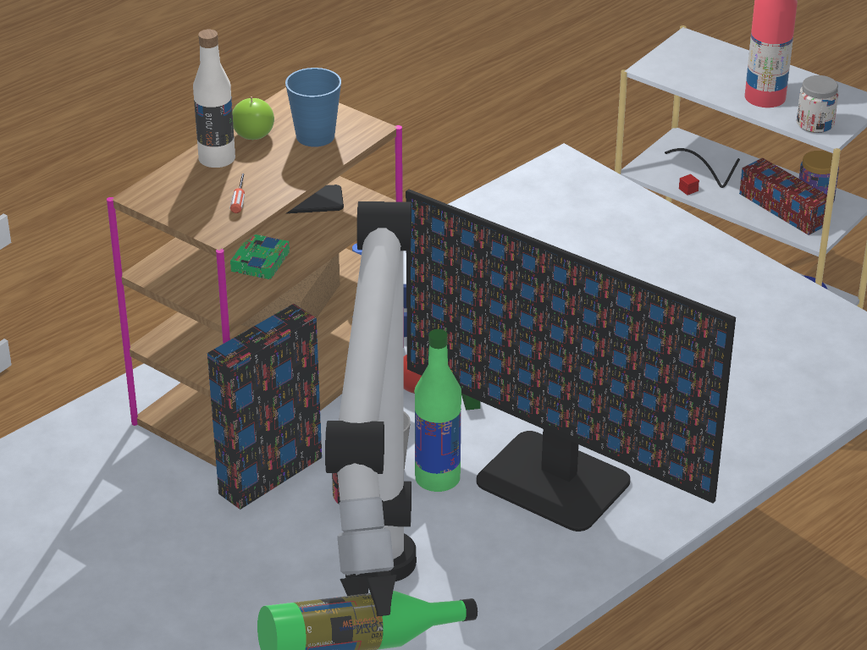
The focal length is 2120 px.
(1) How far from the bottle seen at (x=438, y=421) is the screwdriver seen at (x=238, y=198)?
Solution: around 0.48 metres
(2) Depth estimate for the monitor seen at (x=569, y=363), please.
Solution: around 3.37 metres
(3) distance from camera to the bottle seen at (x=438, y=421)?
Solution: around 3.44 metres
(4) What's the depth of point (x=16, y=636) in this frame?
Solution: around 3.27 metres
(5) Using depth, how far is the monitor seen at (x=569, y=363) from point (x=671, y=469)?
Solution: around 0.23 metres
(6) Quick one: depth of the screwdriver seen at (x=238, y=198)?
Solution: around 3.35 metres
